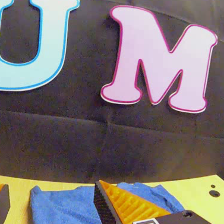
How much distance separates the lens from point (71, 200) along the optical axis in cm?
47.6

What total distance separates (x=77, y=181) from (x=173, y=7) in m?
0.694

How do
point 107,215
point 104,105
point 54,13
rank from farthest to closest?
point 104,105, point 54,13, point 107,215

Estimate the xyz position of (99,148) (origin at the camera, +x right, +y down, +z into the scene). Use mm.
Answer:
(-31, 117, 538)

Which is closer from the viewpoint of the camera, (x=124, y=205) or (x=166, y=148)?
(x=124, y=205)

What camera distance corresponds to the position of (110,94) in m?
0.497

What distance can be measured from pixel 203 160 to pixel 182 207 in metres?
0.257

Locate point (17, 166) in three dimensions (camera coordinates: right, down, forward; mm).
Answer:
(-274, 191, 497)

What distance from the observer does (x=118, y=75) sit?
0.489 m

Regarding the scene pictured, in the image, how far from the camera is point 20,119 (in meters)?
0.449

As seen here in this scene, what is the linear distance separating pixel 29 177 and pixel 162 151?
440mm

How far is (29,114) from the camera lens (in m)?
0.453

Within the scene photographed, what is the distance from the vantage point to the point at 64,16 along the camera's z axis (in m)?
0.410

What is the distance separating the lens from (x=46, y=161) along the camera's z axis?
514mm

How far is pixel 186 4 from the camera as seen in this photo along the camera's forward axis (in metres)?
0.507

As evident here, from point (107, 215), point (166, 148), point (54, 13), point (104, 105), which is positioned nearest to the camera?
point (107, 215)

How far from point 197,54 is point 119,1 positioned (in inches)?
11.68

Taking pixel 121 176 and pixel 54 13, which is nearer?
pixel 54 13

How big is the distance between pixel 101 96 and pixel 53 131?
16.4 cm

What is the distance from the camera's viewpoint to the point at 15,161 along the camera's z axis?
0.489 meters

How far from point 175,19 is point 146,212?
0.589m

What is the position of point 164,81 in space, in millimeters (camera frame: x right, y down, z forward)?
(156, -96, 534)
